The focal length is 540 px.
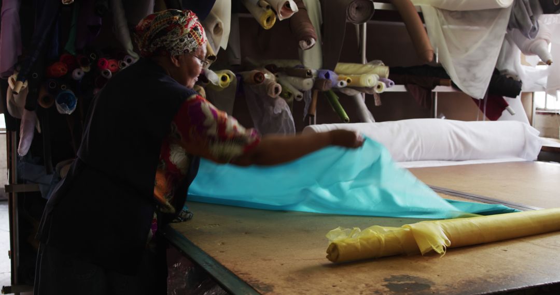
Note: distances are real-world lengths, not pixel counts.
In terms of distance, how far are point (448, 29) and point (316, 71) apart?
1.03m

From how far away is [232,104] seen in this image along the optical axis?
2764 millimetres

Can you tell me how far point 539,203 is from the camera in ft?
5.84

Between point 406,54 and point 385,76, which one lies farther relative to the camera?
point 406,54

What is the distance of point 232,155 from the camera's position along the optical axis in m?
1.24

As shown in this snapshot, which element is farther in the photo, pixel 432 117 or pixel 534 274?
pixel 432 117

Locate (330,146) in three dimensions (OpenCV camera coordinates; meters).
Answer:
(0.14, 0.00, 1.51)

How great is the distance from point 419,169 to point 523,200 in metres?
0.77

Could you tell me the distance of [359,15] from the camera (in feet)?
9.59

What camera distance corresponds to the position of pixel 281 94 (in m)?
2.84

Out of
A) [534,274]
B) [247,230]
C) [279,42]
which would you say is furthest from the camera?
[279,42]

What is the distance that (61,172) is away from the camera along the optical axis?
2391 millimetres

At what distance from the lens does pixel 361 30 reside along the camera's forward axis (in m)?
3.22

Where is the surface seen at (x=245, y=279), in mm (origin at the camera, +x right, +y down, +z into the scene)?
(-68, 260, 1055)

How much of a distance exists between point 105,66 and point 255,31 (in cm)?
121

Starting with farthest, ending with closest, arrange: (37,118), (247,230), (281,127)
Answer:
(281,127) > (37,118) > (247,230)

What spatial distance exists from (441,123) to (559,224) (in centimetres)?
148

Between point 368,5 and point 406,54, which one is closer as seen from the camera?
point 368,5

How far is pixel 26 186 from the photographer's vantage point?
99.8 inches

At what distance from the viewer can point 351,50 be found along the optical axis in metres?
3.64

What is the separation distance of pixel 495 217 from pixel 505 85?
240cm

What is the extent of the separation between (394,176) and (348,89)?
1.47m

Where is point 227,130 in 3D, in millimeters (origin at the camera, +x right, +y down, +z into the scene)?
(-120, -38, 1219)
